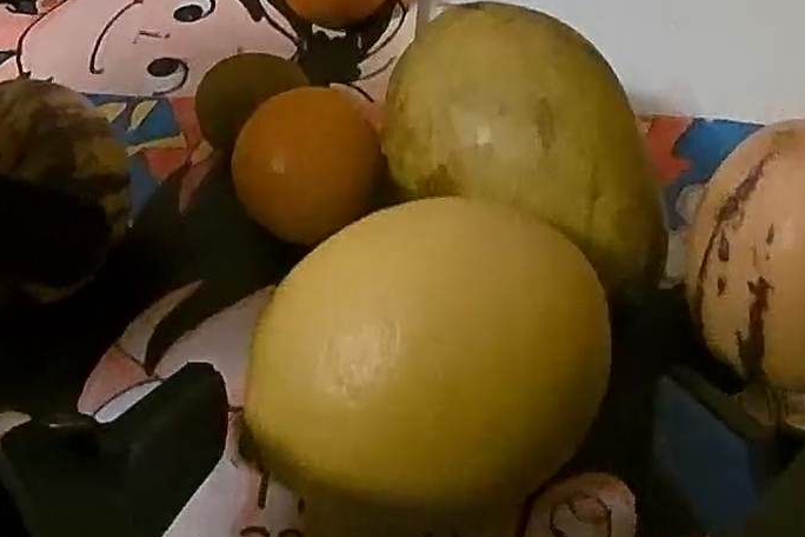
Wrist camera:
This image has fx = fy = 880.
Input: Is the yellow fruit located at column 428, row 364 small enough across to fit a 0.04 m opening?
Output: No
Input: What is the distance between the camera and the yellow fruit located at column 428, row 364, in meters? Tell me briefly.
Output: The camera is 0.128 m from the yellow fruit located at column 428, row 364.
